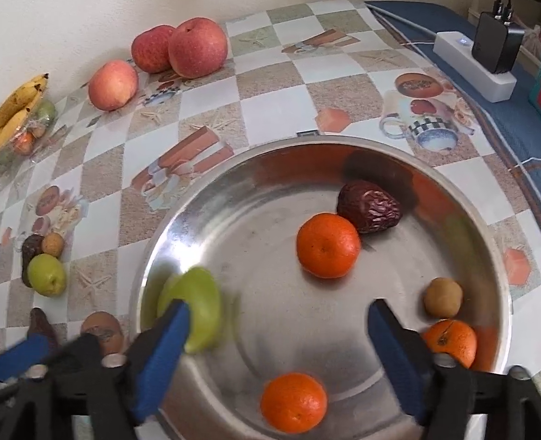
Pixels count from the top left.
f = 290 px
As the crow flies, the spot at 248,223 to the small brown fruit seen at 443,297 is 145 mm.
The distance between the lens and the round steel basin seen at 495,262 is 131 mm.
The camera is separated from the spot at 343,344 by 162 mm.
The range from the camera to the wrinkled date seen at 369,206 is 171 mm.
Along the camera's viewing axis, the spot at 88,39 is 354 mm out.
